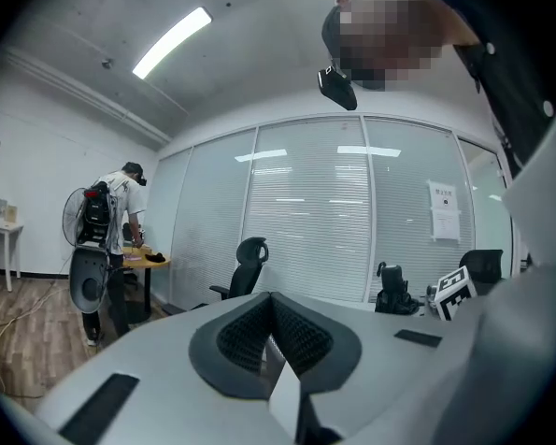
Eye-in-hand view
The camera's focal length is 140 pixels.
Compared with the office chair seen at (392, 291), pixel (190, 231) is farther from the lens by 130 cm.
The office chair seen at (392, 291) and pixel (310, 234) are 90 cm apart.
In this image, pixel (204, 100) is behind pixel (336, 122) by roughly 75 cm.
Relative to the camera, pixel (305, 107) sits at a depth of 125 cm.
